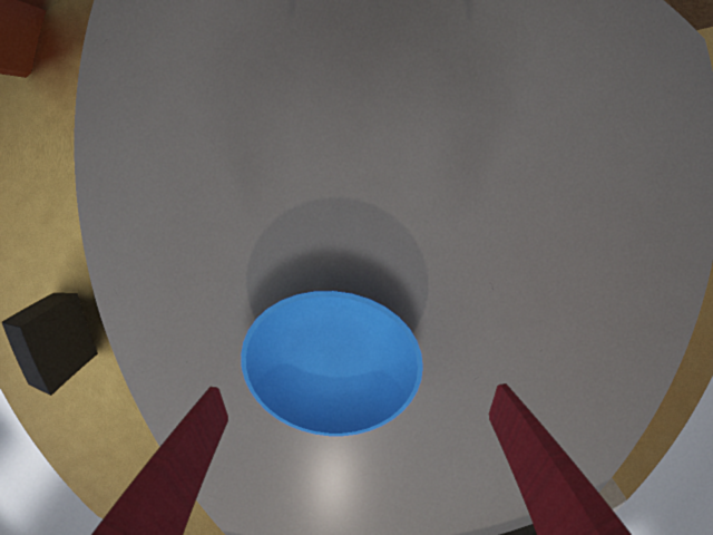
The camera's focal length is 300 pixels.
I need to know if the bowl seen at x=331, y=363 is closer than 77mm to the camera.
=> No
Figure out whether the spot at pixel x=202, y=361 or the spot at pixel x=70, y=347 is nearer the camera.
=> Measured from the camera, the closer of the spot at pixel x=70, y=347 and the spot at pixel x=202, y=361 is the spot at pixel x=202, y=361.
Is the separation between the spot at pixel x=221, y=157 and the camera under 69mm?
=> No
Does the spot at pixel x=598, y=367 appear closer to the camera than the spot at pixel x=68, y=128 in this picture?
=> Yes
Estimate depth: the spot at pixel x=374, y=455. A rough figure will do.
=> Measured from the camera, the spot at pixel x=374, y=455 is 210mm away.
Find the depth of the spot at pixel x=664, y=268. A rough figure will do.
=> The z-distance from the camera to the spot at pixel x=664, y=268 is 167mm.
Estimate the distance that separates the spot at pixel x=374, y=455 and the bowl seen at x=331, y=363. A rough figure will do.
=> The distance of the spot at pixel x=374, y=455 from the bowl seen at x=331, y=363 is about 105mm.
